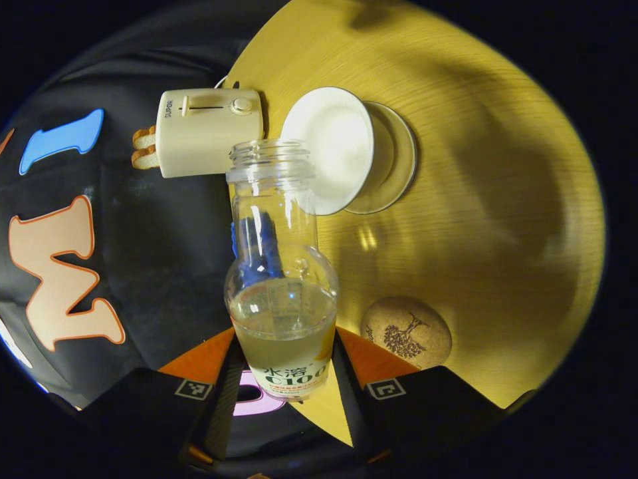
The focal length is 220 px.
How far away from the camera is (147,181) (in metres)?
0.338

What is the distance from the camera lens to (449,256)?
0.115 m

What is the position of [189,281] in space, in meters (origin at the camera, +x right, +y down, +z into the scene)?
(-0.280, 0.104, 0.395)

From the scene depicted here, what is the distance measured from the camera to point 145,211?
336 mm

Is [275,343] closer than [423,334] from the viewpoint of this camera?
Yes

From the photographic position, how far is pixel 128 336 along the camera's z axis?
274mm

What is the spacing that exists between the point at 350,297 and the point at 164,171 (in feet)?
1.177

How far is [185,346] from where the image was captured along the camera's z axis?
1.193ft

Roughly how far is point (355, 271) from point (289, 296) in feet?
0.349

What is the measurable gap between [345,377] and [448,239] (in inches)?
4.10

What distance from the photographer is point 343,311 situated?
0.658 ft

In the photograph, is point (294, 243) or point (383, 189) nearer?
point (294, 243)

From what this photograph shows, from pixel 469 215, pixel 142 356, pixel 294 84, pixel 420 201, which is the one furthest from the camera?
pixel 142 356

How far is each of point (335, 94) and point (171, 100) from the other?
235 millimetres

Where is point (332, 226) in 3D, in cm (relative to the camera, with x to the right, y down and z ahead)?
(1.3, -1.4, 19.8)

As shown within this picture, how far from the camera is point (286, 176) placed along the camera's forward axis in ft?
0.256

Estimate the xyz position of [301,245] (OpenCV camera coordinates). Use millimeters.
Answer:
(-7, 3, 89)

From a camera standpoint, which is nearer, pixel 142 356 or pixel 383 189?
pixel 383 189

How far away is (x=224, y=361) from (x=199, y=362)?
0.013 meters

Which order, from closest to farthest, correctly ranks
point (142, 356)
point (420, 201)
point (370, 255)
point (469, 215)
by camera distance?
1. point (469, 215)
2. point (420, 201)
3. point (370, 255)
4. point (142, 356)

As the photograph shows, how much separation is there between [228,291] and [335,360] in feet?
0.255

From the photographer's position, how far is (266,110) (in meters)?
0.249

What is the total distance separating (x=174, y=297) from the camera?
367 mm
